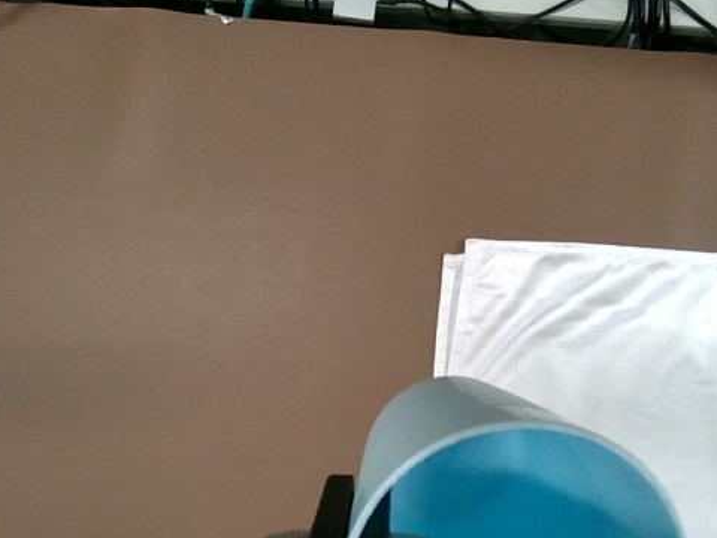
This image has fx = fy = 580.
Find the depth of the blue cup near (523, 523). I'd say 188 mm.
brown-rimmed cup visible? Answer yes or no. No.
